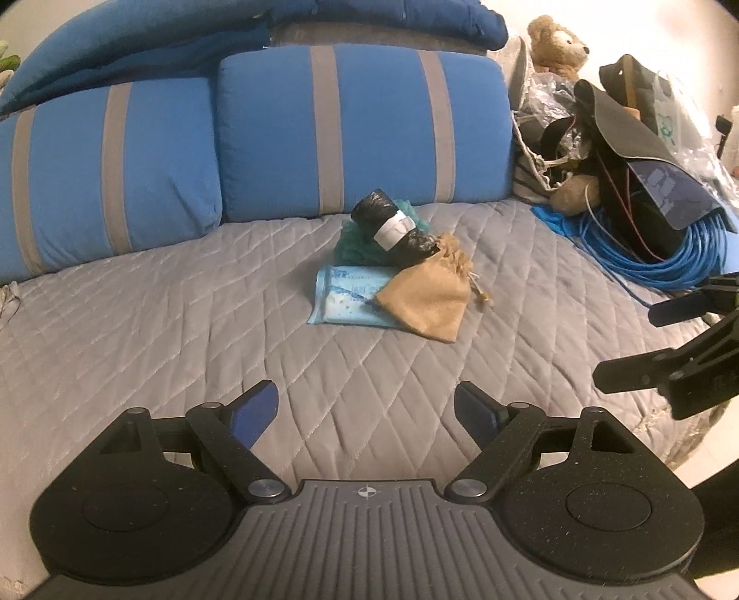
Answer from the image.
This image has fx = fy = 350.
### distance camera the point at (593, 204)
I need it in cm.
51.7 cm

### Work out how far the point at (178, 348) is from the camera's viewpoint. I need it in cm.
30.8 cm

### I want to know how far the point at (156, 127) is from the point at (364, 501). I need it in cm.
59.9 cm

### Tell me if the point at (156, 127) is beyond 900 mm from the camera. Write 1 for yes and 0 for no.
0

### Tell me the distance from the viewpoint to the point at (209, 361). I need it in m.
0.299 m

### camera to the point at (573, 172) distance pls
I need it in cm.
57.0 cm

